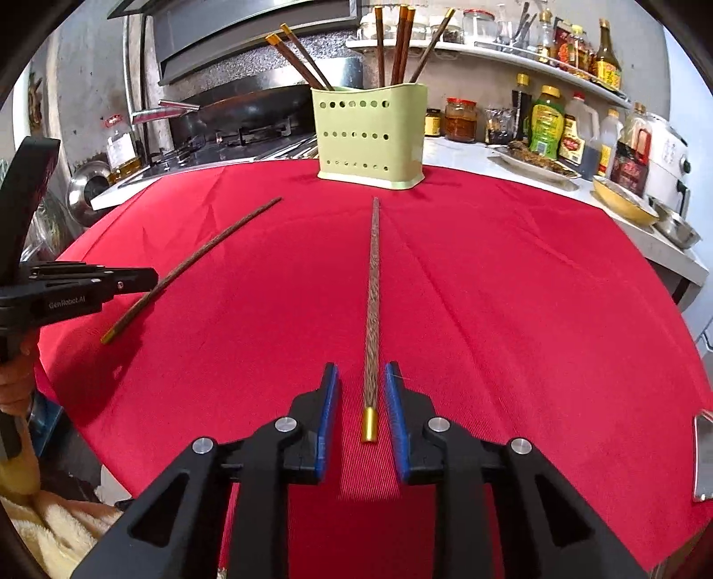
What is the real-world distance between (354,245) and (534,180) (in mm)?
427

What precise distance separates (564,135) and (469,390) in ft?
2.737

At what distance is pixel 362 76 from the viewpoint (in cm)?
62.6

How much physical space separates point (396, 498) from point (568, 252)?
0.270 meters

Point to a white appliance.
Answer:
(665, 160)

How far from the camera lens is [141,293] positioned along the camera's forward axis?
0.190 metres

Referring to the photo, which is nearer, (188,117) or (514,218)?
(514,218)

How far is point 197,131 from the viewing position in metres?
0.862

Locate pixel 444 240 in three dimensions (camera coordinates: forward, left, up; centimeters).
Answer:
(22.6, -7.4, 5.6)

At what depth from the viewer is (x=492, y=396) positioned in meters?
0.122

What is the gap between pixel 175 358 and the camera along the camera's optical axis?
142mm

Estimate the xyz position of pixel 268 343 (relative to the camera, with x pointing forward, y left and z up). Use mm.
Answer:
(152, 52, -23)

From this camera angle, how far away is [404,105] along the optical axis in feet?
0.807

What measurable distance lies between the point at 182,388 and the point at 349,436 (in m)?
0.098

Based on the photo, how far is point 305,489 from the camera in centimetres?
9.5

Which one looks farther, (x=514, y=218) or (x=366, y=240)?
(x=514, y=218)

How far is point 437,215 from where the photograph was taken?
10.33 inches
